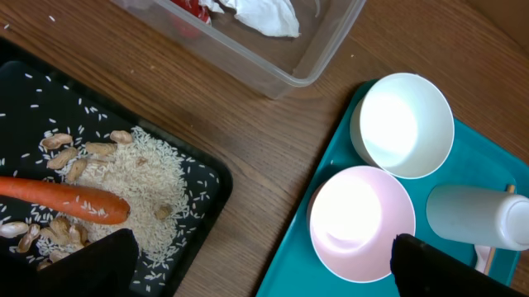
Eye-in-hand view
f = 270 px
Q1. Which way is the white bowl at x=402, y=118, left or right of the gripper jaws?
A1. Right

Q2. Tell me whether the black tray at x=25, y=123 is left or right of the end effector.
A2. Left

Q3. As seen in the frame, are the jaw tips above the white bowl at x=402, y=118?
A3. No

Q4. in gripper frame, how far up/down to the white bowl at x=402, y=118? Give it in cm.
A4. 4.4 cm down

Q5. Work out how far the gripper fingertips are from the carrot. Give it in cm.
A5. Roughly 25.1 cm

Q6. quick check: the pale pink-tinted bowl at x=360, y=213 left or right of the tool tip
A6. Right

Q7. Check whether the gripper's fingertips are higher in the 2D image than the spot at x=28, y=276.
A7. Yes

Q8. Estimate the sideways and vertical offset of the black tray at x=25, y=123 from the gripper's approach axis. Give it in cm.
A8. 24.1 cm left and 2.1 cm down

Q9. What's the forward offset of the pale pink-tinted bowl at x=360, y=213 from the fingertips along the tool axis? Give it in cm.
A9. Roughly 18.7 cm

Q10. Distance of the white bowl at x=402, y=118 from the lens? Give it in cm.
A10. Roughly 34.7 cm

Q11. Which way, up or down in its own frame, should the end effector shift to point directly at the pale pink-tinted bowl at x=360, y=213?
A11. Down

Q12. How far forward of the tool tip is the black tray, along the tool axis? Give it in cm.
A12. Roughly 17.9 cm

